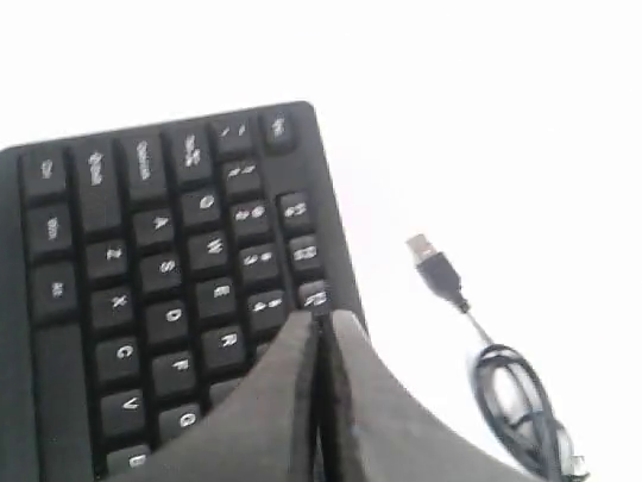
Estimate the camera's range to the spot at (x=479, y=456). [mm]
Close to 67 mm.

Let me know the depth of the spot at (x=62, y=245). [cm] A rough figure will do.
23 cm.

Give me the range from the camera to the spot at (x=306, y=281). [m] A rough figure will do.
Somewhere near 0.24 m.

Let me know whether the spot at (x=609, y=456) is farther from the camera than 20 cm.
Yes.

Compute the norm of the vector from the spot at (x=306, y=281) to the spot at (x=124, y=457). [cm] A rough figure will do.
Roughly 9 cm in a straight line.

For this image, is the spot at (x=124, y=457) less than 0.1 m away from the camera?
No.

